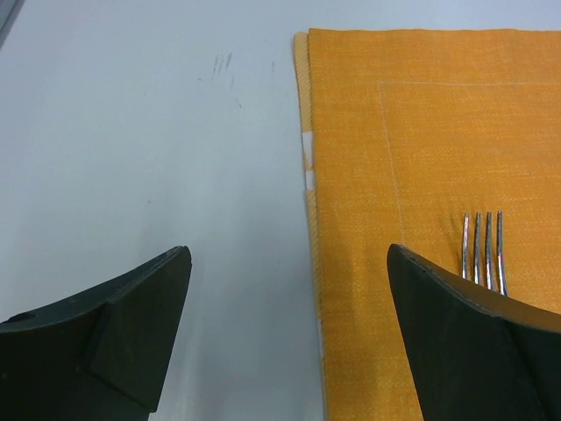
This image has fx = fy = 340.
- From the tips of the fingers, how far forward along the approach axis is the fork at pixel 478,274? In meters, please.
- 0.010 meters in the pointing direction.
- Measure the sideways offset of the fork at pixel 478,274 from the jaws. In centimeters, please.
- About 10.1 centimeters to the right.
